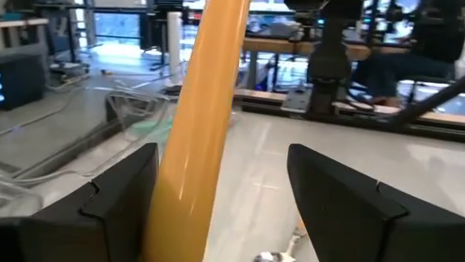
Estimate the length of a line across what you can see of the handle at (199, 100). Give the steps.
Actual span ≈ 1.5 cm
Edges: (179, 97), (231, 106)
Span in the image = √((231 − 179)² + (106 − 97)²) = 53 px
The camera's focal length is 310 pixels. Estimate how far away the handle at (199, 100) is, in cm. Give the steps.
Distance from the camera = focal length × actual span / span in the image = 310 × 1.5 / 53 = 8.8 cm
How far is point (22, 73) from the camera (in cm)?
300.9
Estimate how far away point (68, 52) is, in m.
4.22
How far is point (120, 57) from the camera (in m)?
4.57
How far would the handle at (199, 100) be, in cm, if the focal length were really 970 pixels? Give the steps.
Distance from the camera = focal length × actual span / span in the image = 970 × 1.5 / 53 = 27.5 cm
